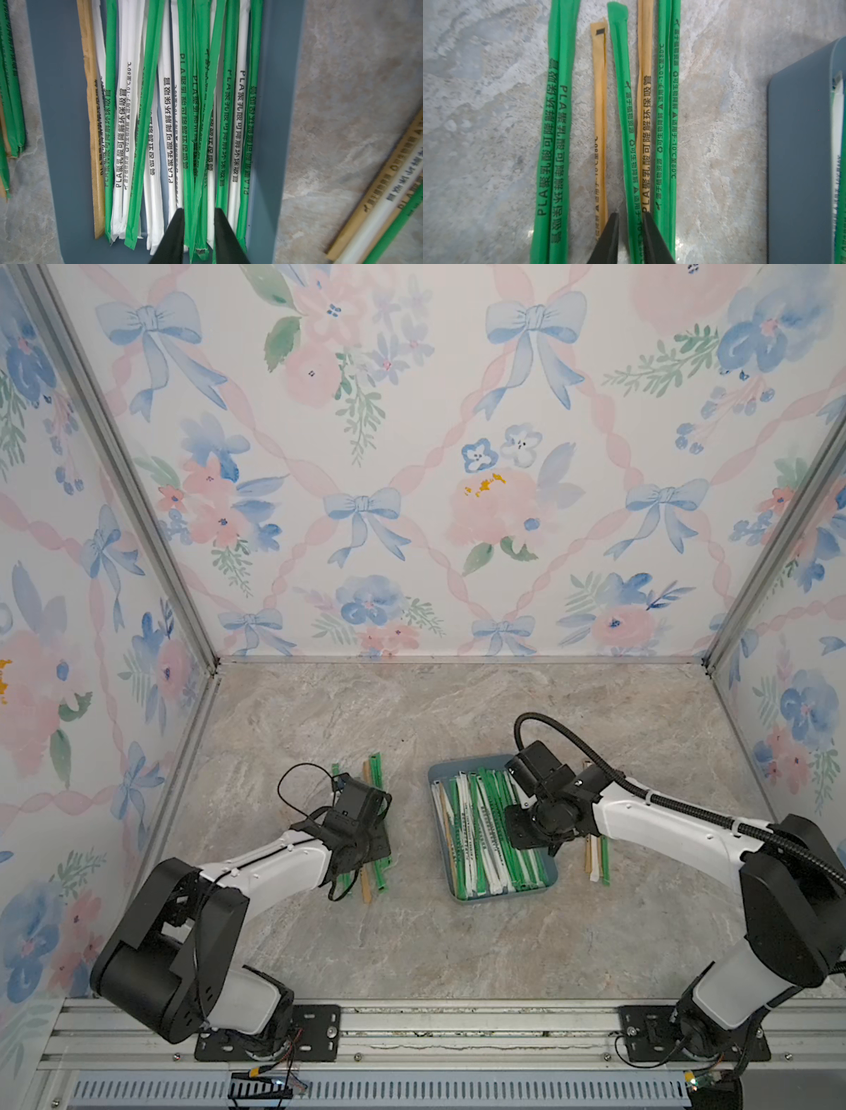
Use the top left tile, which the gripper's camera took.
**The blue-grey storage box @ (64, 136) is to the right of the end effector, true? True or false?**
False.

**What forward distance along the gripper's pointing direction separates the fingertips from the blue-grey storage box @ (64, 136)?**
Still 5.4 cm.

